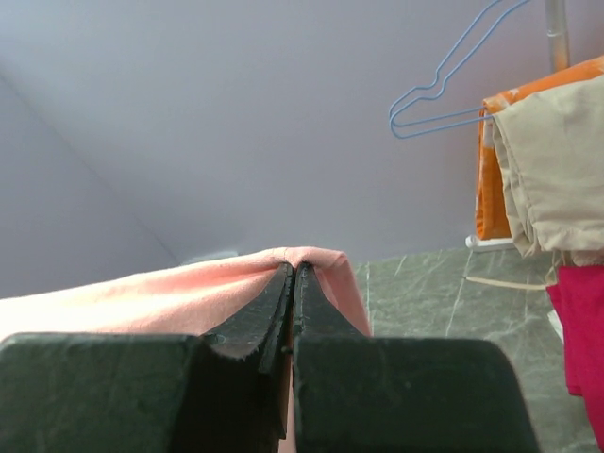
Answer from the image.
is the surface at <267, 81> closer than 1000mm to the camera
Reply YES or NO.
YES.

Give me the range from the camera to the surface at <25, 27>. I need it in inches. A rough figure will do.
Approximately 29in.

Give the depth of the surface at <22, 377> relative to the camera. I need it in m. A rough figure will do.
It's roughly 0.03m from the lens.

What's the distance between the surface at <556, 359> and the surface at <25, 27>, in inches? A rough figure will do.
Looks like 44in.

